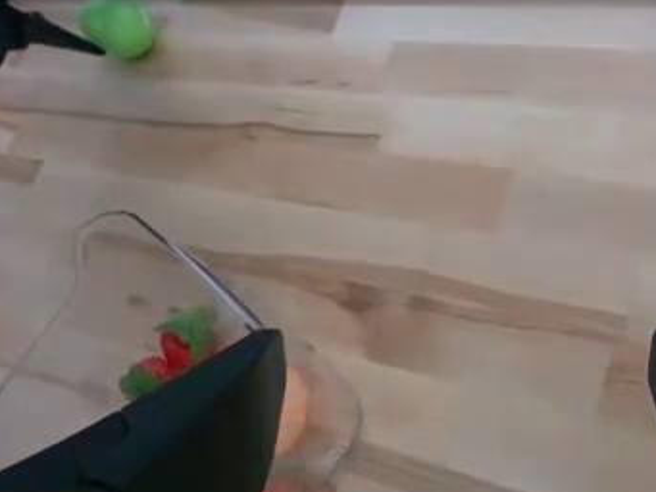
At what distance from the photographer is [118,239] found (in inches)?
19.84

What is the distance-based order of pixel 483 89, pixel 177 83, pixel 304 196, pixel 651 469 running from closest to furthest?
pixel 651 469, pixel 483 89, pixel 304 196, pixel 177 83

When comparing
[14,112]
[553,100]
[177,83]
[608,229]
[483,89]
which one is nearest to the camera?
[608,229]

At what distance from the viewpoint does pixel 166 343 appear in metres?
0.402

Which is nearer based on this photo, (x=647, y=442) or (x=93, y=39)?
(x=647, y=442)

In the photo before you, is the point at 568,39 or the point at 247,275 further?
the point at 247,275

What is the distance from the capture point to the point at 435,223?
380mm

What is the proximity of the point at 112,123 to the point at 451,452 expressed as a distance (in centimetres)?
39.5

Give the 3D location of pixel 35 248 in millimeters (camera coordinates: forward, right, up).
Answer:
(545, -231, -2)

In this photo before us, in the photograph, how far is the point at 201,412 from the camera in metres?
0.077

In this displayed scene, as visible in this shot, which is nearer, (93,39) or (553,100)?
(553,100)

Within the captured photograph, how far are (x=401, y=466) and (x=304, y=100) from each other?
0.265 meters

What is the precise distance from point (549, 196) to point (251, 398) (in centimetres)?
29.9

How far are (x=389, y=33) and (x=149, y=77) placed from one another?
0.720 feet

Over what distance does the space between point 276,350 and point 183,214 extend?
393 millimetres

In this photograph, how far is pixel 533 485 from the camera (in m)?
0.302

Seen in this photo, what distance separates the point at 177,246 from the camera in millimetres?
473

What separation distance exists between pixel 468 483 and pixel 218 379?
0.269 meters

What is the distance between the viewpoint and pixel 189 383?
0.086 meters

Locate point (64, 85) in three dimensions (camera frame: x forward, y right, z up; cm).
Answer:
(60.7, -23.3, 14.5)

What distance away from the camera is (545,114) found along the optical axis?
369 millimetres

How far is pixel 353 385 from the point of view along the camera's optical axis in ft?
1.211

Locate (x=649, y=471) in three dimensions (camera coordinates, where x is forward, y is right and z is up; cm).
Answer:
(27.8, 15.4, -10.9)
